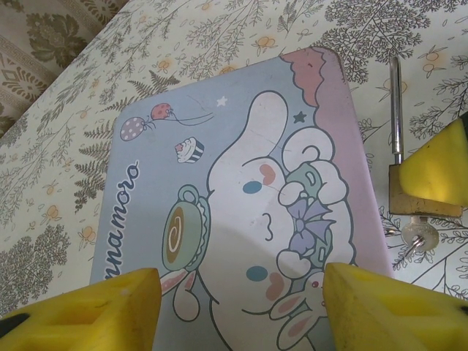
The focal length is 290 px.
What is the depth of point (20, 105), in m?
0.37
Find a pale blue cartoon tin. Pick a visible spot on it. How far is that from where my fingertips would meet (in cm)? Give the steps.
Where the fingertips would meet: at (242, 280), depth ≈ 9.4 cm
Pale blue cartoon tin: at (219, 183), depth ≈ 12.1 cm
Forward = object depth − fingertip depth = 12.1 − 9.4 = 2.7 cm
Right of the fingertips ≈ -0.9 cm
Down from the fingertips ≈ -3.1 cm
Total distance = √(forward² + right² + down²) = √(2.7² + (-0.9)² + (-3.1)²) = 4.2 cm
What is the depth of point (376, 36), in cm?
21.0
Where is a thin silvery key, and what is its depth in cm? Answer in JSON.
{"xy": [416, 237], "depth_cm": 15.5}
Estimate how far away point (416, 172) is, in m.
0.13
